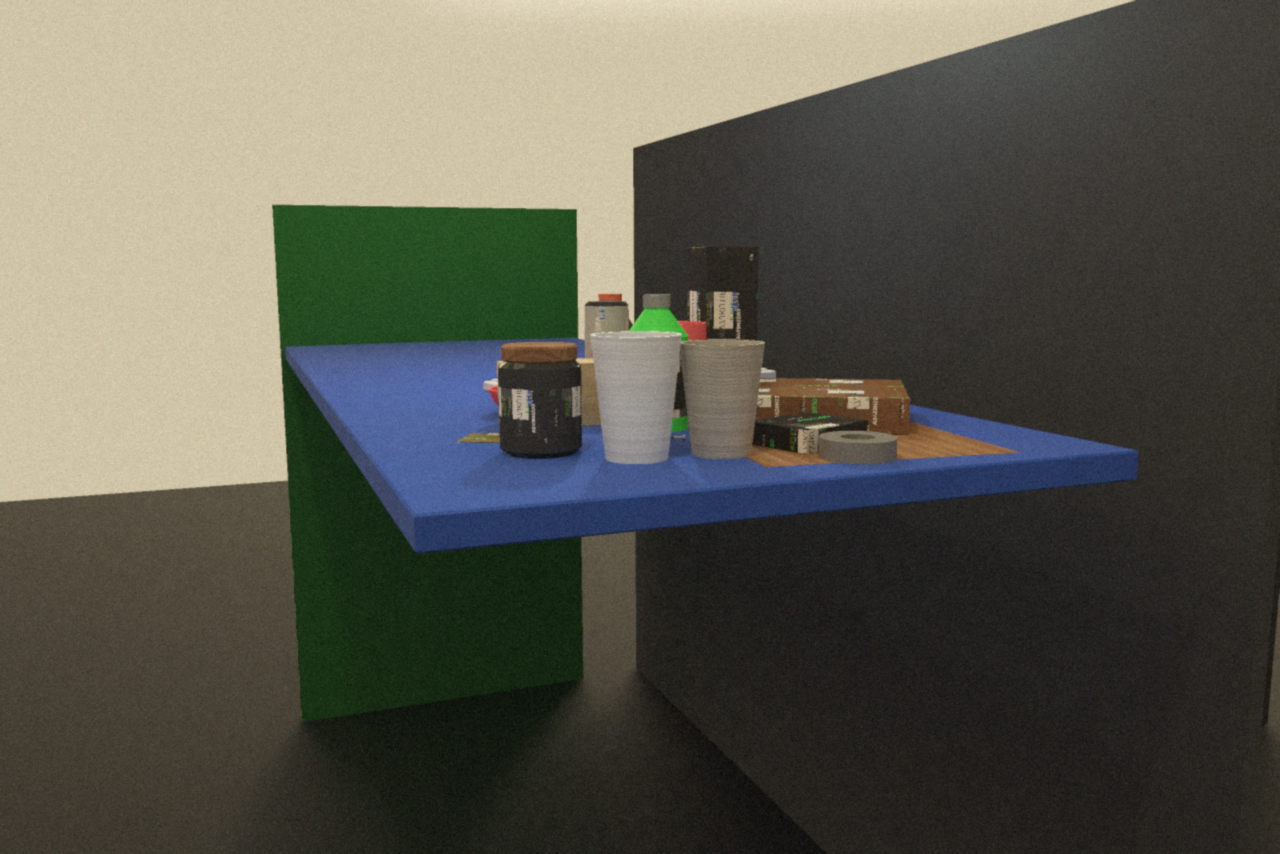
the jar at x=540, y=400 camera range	95.7 centimetres
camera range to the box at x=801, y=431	98.5 centimetres
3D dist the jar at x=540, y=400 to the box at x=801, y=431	24.5 centimetres
